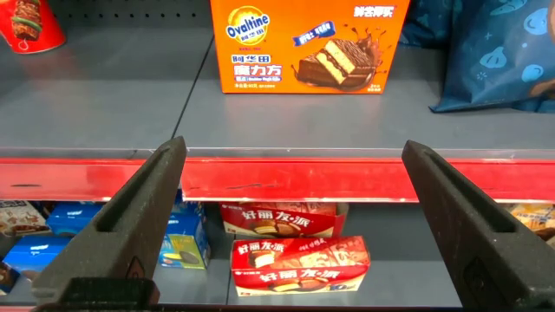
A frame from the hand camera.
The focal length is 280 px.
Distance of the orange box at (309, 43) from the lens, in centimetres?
27.0 cm.
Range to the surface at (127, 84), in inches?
12.8 in.
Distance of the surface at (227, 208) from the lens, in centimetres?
58.0 cm.
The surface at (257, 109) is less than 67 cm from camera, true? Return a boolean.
True
